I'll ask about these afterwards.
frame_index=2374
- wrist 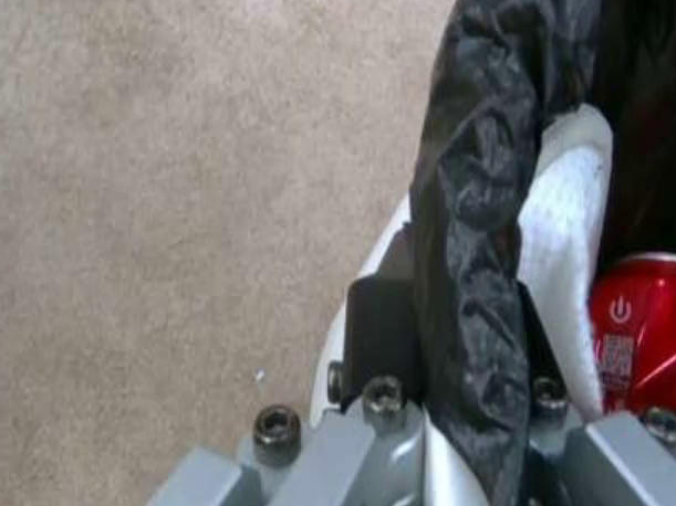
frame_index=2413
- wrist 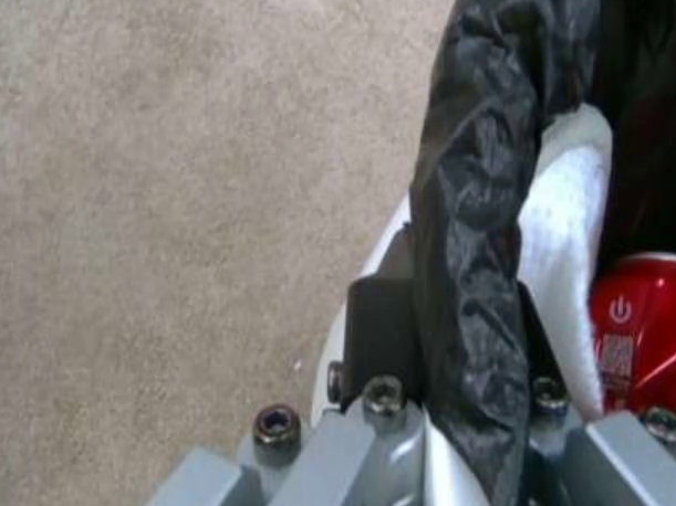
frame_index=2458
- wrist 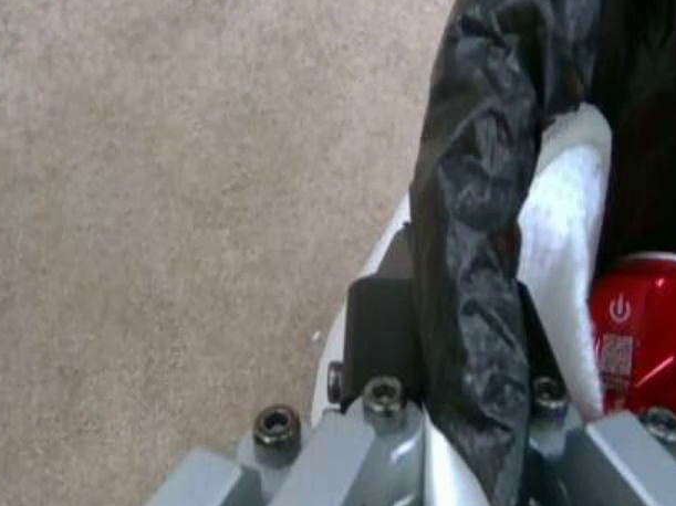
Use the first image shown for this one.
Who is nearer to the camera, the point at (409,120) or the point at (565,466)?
point at (565,466)
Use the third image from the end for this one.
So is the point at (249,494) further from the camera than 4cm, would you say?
yes
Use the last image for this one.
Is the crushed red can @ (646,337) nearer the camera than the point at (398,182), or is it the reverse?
crushed red can @ (646,337)
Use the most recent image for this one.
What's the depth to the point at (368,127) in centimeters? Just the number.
50.8
